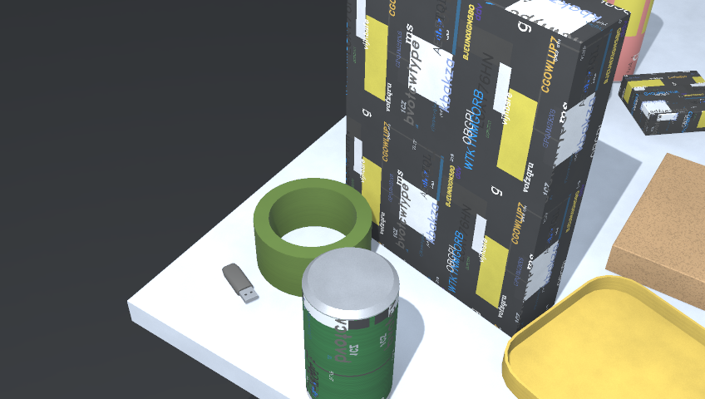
Query: What distance separates the USB stick at pixel (x=239, y=283) from the camera? Answer in a sentence.
Result: The USB stick at pixel (x=239, y=283) is at a depth of 27.4 in.
Query: How much distance separates the camera from the spot at pixel (x=683, y=14)? Answer in a sentence.
Result: In camera coordinates, the spot at pixel (x=683, y=14) has a depth of 42.4 in.
Query: Figure out the depth difference between the spot at pixel (x=690, y=27) and the closer spot at pixel (x=677, y=257)
Answer in a sentence.
Result: The spot at pixel (x=690, y=27) is farther from the camera than the spot at pixel (x=677, y=257) by 14.1 in.
Query: What distance is the box at pixel (x=665, y=101) from the camera at? Answer in a sentence.
Result: The range from the camera to the box at pixel (x=665, y=101) is 34.5 in.
Query: distance camera the spot at pixel (x=690, y=285)
Answer in a sentence.
Result: Along the camera's viewing axis, the spot at pixel (x=690, y=285) is 26.9 in out.
